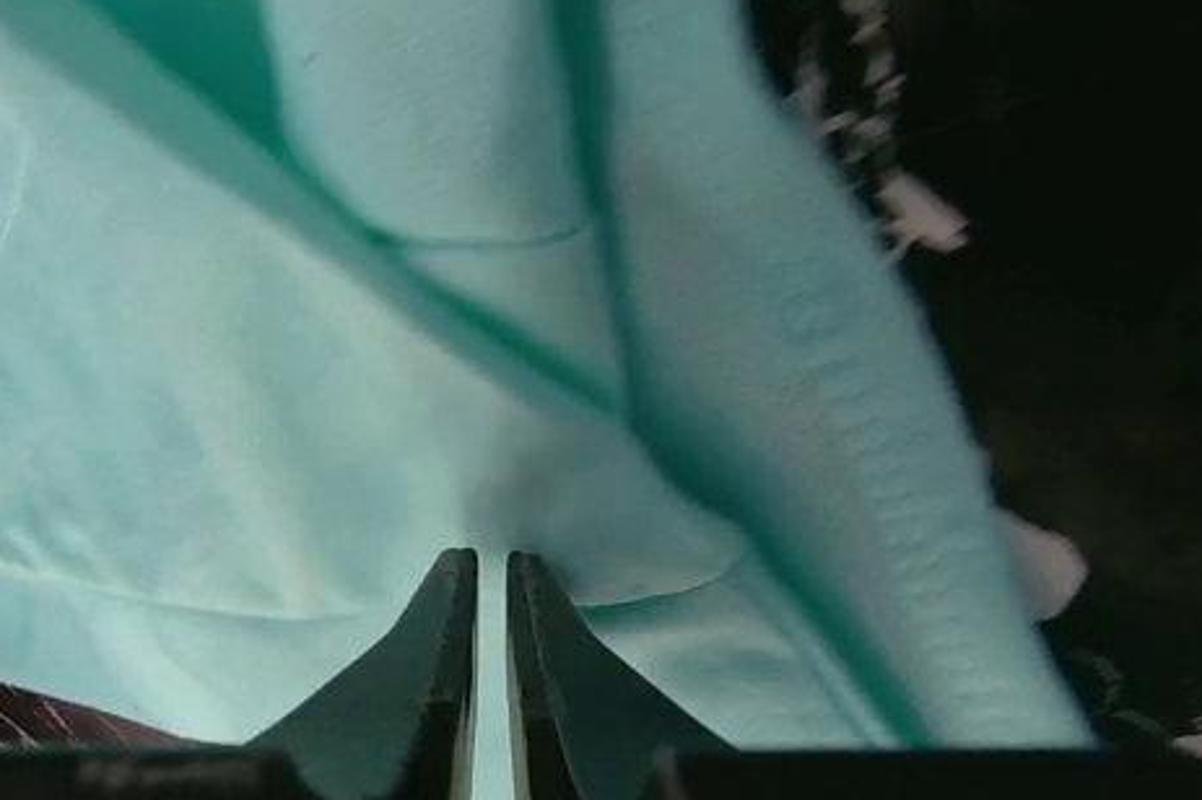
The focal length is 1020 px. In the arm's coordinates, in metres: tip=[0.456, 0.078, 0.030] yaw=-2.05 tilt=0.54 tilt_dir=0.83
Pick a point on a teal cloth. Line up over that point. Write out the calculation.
Teal cloth: at (206, 216)
Going straight down, the gripper lands at: (488, 569)
Offset right in the image ≈ -0.037 m
Offset up in the image ≈ 0.051 m
Image right, in the arm's axes = (cos(yaw), sin(yaw)) = (cos(-2.05), sin(-2.05)) = (-0.461, -0.887)
Image up, in the arm's axes = (-sin(yaw), cos(yaw)) = (0.887, -0.461)
Move = offset right × image right + offset up × image up = -0.037 × (-0.461, -0.887) + 0.051 × (0.887, -0.461) = (0.062, 0.009) m
Target = tip + move = (0.456, 0.078) + (0.062, 0.009) = (0.518, 0.087) m
Length of the move = √(0.062² + 0.009²) = 0.063 m
Lined up before moving (within 0.02 m)? 0.063 ≥ 0.02, so no
